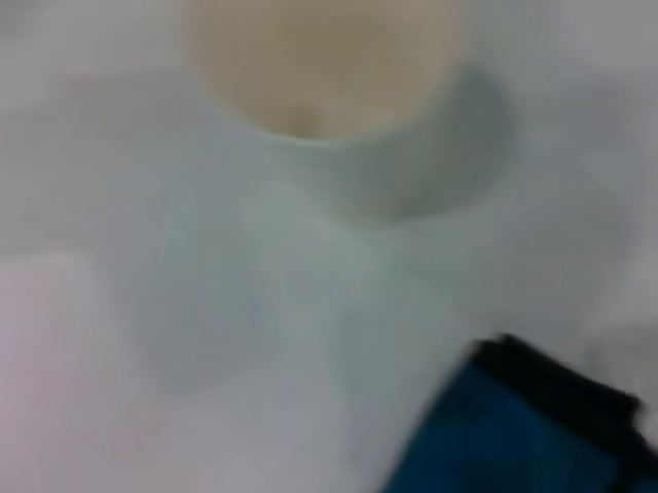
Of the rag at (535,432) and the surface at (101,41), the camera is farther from the surface at (101,41).
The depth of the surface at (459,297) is 22.6 cm.
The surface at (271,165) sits 25.1 cm from the camera.
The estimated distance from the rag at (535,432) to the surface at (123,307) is 15.5 cm.
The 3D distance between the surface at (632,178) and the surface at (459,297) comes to 7.9 cm.
